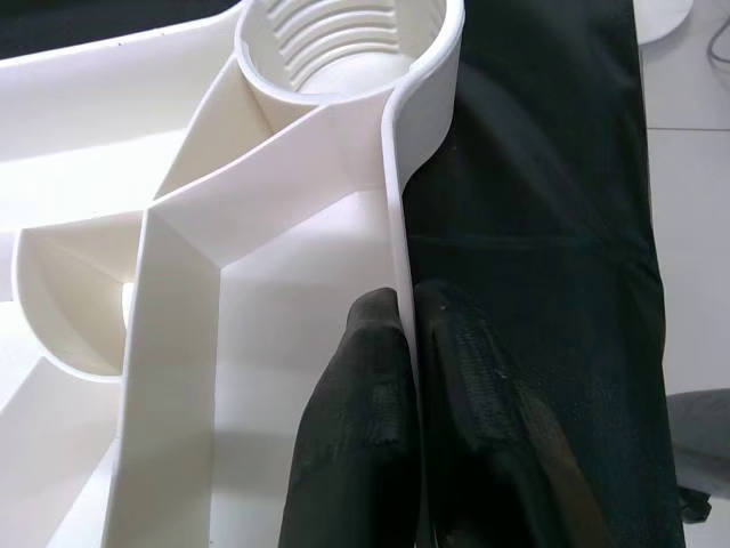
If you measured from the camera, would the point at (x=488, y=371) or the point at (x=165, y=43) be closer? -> point at (x=488, y=371)
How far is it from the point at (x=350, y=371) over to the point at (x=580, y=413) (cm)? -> 6.9
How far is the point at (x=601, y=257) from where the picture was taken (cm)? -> 12.5
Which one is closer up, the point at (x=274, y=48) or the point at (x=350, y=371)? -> point at (x=350, y=371)
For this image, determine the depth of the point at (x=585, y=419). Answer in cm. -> 10.5
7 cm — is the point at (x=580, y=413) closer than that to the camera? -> No.
